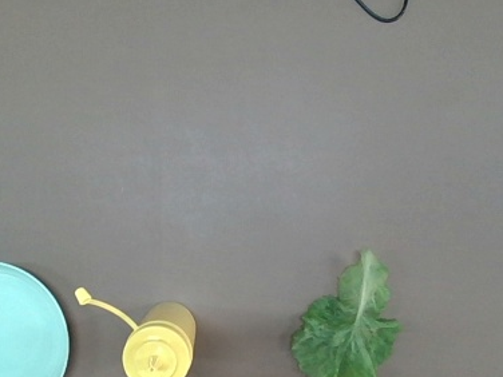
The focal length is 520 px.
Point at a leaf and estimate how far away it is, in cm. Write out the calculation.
Pixel: (349, 332)
Edge pixels: (315, 302), (393, 343)
Size in pixels = √((393 - 315)² + (343 - 302)²) = 88 px
Physical size ≈ 10.4 cm
Depth = focal length × physical size / size in pixels = 520 × 10.4 / 88 = 61.5 cm
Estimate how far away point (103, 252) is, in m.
0.631
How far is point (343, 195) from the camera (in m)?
0.620
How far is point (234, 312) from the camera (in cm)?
63.0
